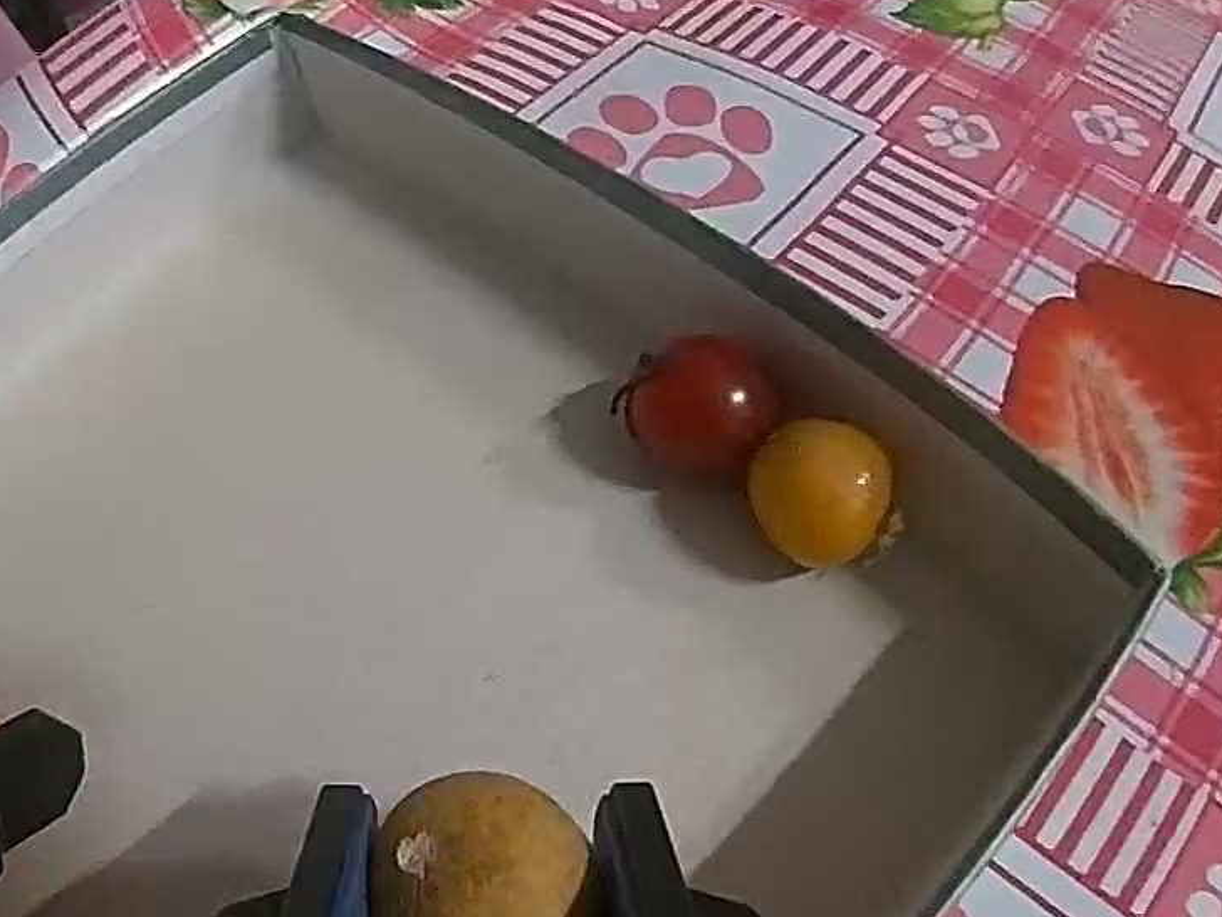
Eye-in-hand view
Input: I'm curious how wide the red tomato located at (695,402) is.
Options: 74 millimeters | 42 millimeters | 23 millimeters
Output: 23 millimeters
Input: Which is at less depth: the red tomato located at (695,402) or the small tan round fruit located at (482,885)?
Options: the red tomato | the small tan round fruit
Output: the small tan round fruit
Input: Between the small tan round fruit located at (482,885) and the white shallow tray located at (249,462), how far is it?
Options: 116 millimeters | 213 millimeters | 63 millimeters | 394 millimeters
Output: 116 millimeters
Input: please estimate depth for the white shallow tray
Options: 41 millimeters | 89 millimeters | 194 millimeters | 420 millimeters
Output: 194 millimeters
